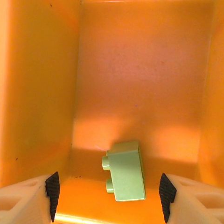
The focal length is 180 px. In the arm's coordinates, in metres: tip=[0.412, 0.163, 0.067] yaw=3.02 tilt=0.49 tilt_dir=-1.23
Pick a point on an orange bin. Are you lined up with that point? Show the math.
Orange bin: at (145, 70)
Going straight down, the gripper lands at: (116, 170)
Offset right in the picture ≈ 0.016 m
Offset up in the picture ≈ 0.068 m
Picture right, in the arm's axes = (cos(yaw), sin(yaw)) = (cos(3.02), sin(3.02)) = (-0.993, 0.121)
Picture up, in the arm's axes = (-sin(yaw), cos(yaw)) = (-0.121, -0.993)
Move = offset right · picture right + offset up · picture up = 0.016 · (-0.993, 0.121) + 0.068 · (-0.121, -0.993) = (-0.024, -0.066) m
Target = tip + move = (0.412, 0.163) + (-0.024, -0.066) = (0.388, 0.097) m
Distance to move = √((-0.024)² + (-0.066)²) = 0.070 m
Lined up (within 0.02 m)? 0.070 ≥ 0.02, so no
